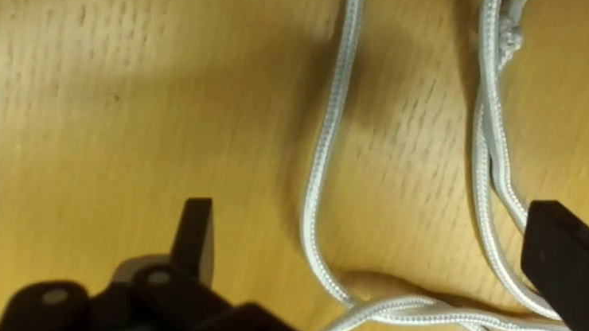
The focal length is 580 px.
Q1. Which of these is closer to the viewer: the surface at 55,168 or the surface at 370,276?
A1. the surface at 55,168

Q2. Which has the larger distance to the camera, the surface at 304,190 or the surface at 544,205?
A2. the surface at 304,190

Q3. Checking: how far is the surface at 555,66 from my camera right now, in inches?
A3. 8.7 inches

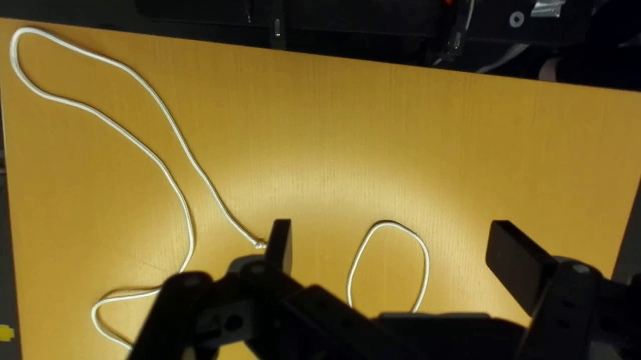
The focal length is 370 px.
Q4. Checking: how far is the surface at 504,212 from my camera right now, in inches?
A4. 21.6 inches

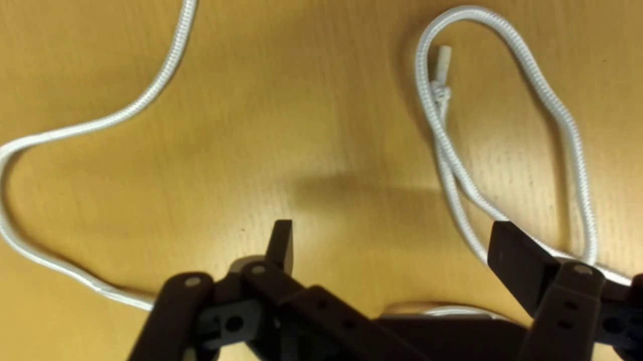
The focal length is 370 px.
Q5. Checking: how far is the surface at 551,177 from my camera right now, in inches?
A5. 8.1 inches

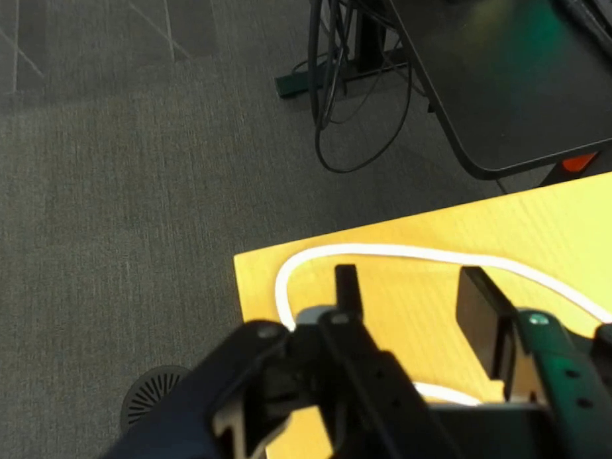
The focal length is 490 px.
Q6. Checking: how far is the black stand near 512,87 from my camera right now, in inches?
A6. 14.0 inches

